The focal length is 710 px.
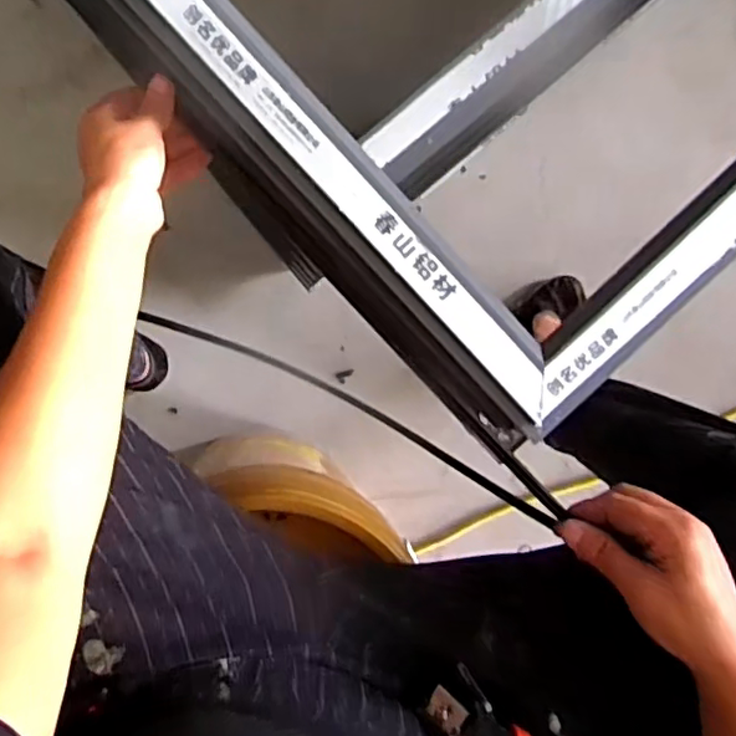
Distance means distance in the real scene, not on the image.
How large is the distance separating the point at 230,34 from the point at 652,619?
1.453ft

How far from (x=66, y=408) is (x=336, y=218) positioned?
210 mm

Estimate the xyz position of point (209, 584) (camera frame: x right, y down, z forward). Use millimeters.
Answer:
(-103, 140, 459)

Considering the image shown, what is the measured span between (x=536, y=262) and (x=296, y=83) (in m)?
0.579

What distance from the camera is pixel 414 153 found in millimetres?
548

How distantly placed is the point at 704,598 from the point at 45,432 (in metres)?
0.388

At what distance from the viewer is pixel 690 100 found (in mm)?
1010

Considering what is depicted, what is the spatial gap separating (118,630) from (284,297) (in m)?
0.575

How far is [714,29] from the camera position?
37.60 inches

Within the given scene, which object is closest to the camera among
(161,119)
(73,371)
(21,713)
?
(21,713)

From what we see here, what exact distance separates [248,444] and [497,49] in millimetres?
526

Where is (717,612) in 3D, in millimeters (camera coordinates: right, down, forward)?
(200, 140, 440)

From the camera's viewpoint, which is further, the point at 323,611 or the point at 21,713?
the point at 323,611

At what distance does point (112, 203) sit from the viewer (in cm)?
43.0

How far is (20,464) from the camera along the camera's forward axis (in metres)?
0.365

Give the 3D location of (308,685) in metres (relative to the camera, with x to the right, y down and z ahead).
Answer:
(-0.037, 0.193, 0.439)

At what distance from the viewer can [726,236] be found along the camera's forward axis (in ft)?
1.658

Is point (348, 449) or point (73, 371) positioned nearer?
point (73, 371)

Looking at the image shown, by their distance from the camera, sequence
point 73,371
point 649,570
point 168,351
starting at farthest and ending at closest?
point 168,351
point 649,570
point 73,371

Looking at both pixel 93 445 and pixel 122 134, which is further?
pixel 122 134

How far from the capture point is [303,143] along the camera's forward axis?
45.5 cm

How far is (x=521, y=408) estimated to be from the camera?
502 millimetres

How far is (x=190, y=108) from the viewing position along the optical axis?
49.4 centimetres
